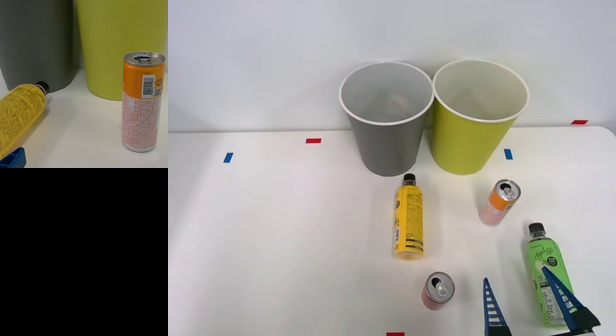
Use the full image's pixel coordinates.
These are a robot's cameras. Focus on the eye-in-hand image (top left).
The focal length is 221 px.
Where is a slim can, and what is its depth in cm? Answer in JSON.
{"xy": [142, 101], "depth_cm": 27.2}
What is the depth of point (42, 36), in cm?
41.4
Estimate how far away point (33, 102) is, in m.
0.35
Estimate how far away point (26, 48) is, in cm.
41.8
